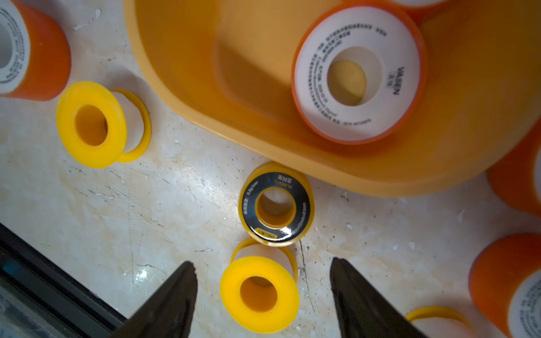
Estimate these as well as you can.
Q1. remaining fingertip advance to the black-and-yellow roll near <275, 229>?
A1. 4.0cm

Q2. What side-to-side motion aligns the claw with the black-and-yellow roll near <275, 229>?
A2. Right: 0.7cm

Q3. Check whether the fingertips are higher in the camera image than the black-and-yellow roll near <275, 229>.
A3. No

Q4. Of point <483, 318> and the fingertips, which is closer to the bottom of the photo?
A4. Point <483, 318>

